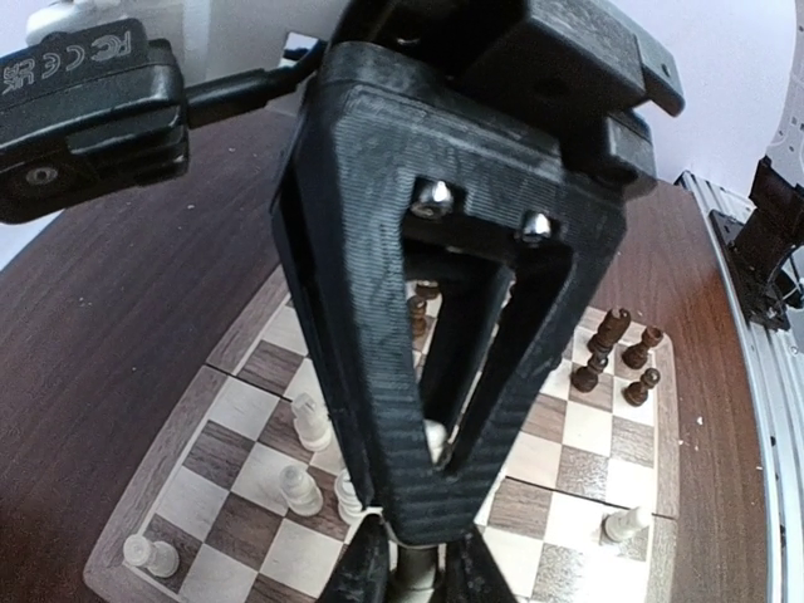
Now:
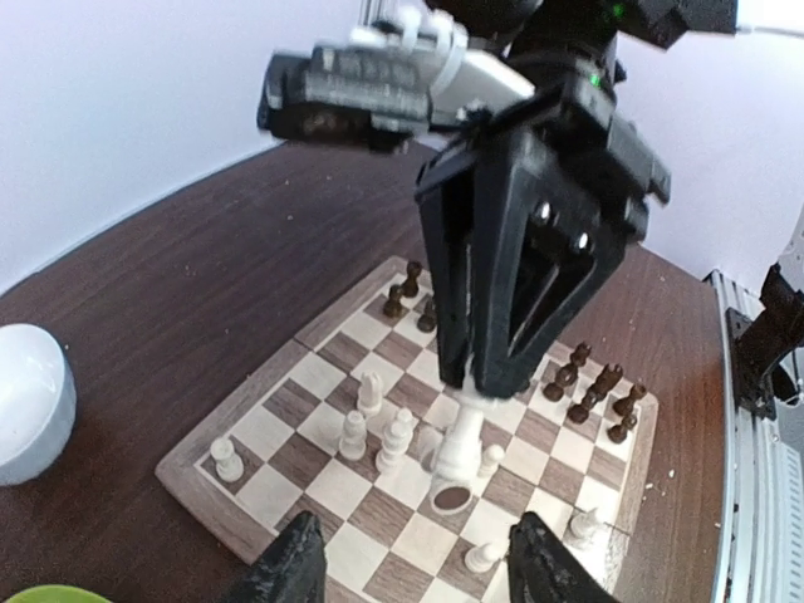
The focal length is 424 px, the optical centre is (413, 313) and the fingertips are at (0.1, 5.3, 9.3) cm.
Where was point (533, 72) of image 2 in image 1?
out of view
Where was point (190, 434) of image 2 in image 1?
[108, 522]
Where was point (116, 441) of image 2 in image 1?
[42, 540]
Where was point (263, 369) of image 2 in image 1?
[176, 415]
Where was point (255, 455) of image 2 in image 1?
[189, 535]
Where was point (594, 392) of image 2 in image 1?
[599, 348]
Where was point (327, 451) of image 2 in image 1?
[274, 511]
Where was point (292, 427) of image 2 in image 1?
[224, 487]
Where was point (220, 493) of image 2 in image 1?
[160, 593]
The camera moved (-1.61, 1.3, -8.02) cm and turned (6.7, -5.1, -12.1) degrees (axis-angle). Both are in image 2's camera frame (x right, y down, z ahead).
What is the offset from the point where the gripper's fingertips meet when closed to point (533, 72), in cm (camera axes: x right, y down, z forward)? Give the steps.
Same point in image 1: out of view, so can't triangulate
Depth ≈ 15.3 cm
Right of the camera ≈ 5.0 cm
Down from the camera ≈ -10.1 cm
From the fingertips = (right, down, depth) - fingertips = (5.0, -10.1, 15.3) - (0.1, 5.3, 9.3) = (4.9, -15.4, 6.0) cm
Would the fingertips close on that exact spot? no
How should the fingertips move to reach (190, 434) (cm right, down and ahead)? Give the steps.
Same point in image 1: (108, 522)
Lens distortion: too large to triangulate
Depth ≈ 24.2 cm
Right of the camera ≈ -14.5 cm
Down from the camera ≈ 7.8 cm
From the fingertips = (right, down, depth) - fingertips = (-14.5, 7.8, 24.2) - (0.1, 5.3, 9.3) = (-14.6, 2.5, 14.9) cm
Would the fingertips close on that exact spot? no
